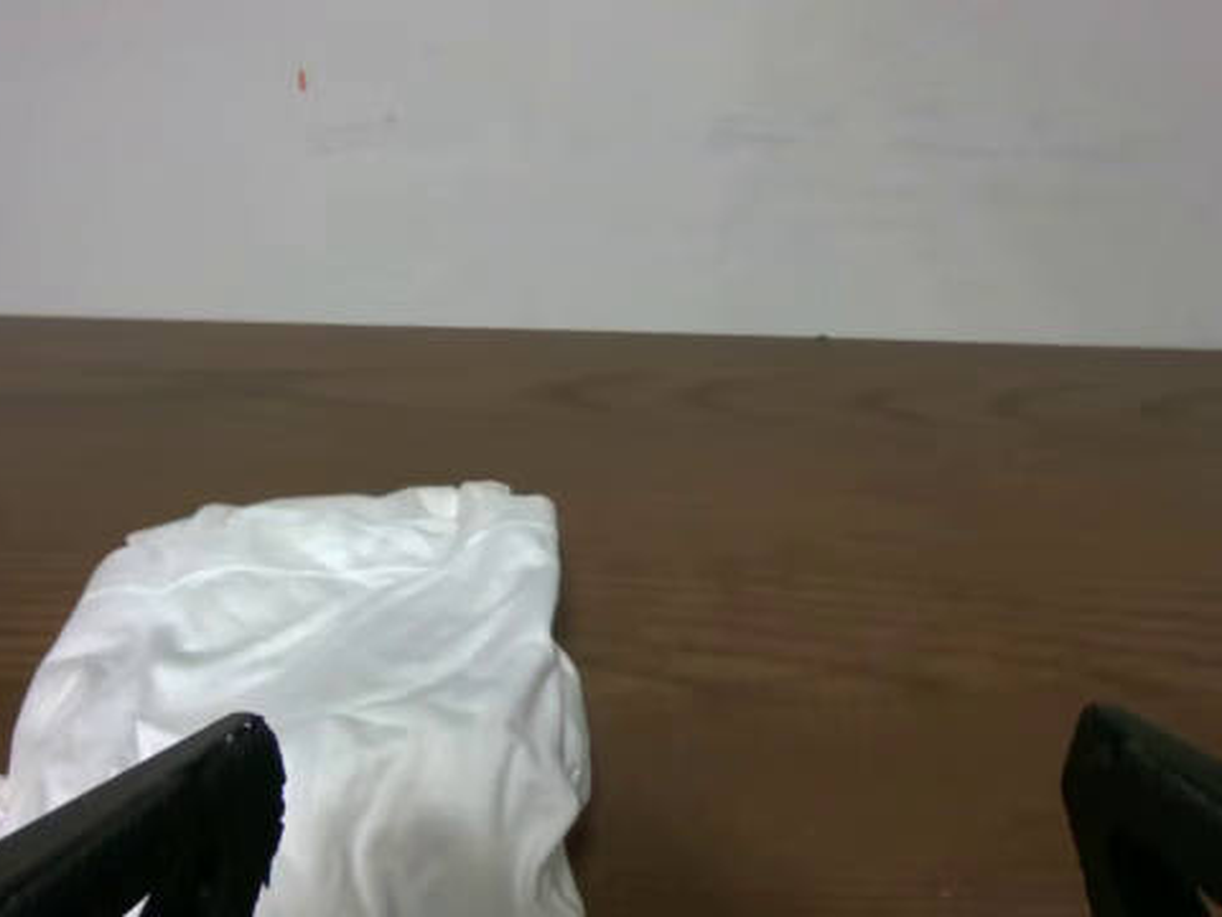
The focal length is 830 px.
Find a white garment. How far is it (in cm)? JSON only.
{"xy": [327, 612], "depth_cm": 28.1}
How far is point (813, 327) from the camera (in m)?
0.623
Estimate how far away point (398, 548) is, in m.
0.318
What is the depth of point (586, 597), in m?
0.366
